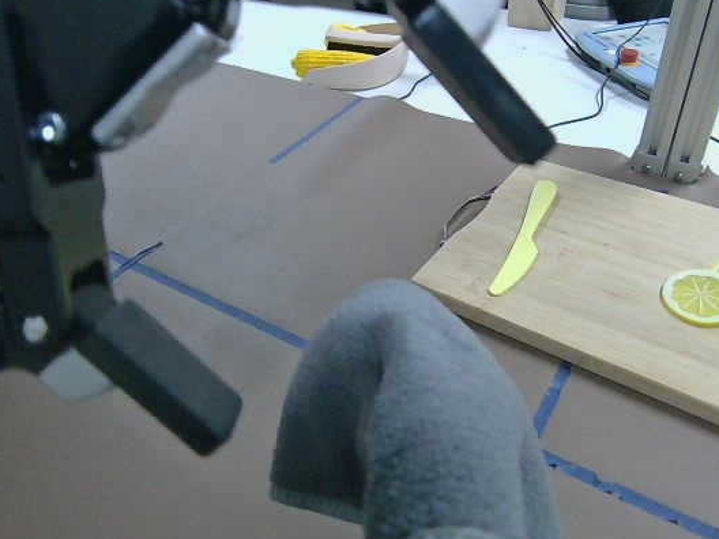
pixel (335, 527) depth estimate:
15 in.
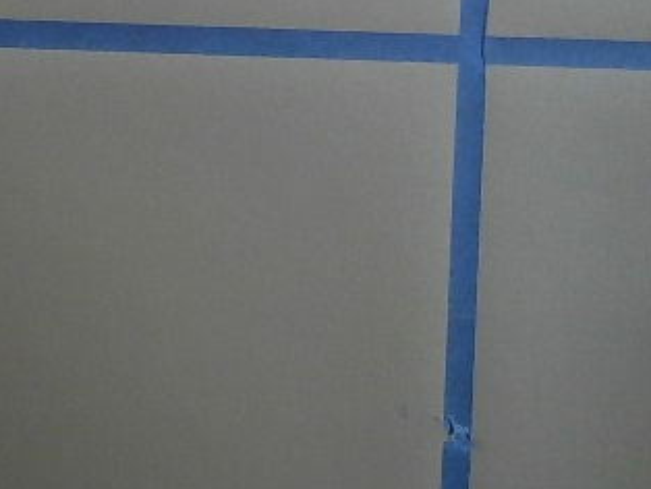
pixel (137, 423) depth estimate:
13 in.
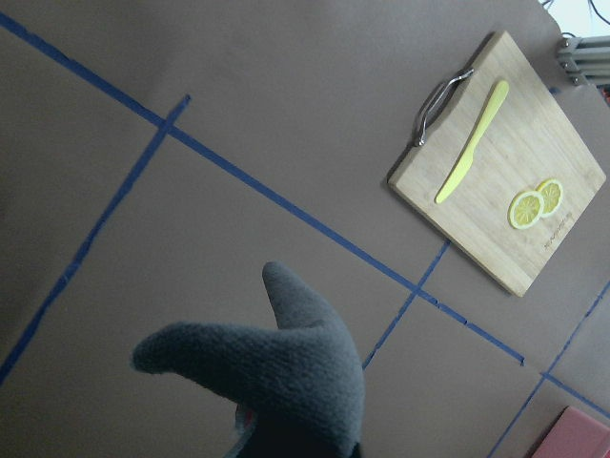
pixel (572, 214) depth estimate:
27 in.
